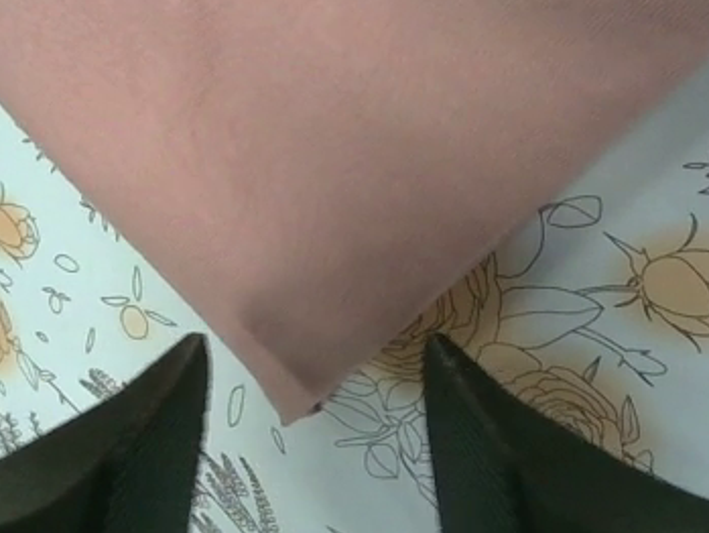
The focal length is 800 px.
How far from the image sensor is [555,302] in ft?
0.499

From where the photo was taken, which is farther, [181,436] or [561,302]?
[561,302]

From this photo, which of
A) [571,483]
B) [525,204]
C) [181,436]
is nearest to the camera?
[571,483]

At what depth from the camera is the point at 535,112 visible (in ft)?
0.441

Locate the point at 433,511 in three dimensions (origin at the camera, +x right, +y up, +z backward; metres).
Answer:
(0.017, -0.054, -0.179)

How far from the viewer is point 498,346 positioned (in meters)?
0.160

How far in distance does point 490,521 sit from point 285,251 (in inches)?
3.22

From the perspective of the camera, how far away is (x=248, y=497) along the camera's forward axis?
204mm

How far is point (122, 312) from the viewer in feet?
0.673

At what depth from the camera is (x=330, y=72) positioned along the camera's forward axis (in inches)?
5.70

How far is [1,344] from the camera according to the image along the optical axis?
0.233 m

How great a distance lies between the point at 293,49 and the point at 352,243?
0.125 ft

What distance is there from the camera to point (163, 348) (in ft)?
0.665

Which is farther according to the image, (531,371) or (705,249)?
(531,371)

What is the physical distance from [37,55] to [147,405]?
0.103 metres

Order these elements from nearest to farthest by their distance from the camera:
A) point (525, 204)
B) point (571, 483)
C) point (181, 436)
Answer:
point (571, 483) < point (181, 436) < point (525, 204)

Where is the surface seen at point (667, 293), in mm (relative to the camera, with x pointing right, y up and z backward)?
(55, -5, -143)

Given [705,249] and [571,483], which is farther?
[705,249]

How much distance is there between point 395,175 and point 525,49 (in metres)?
0.032

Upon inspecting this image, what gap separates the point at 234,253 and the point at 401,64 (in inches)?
2.12

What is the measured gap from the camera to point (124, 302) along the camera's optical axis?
0.669 feet

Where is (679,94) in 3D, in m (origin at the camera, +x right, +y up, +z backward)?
(0.053, 0.028, -0.132)
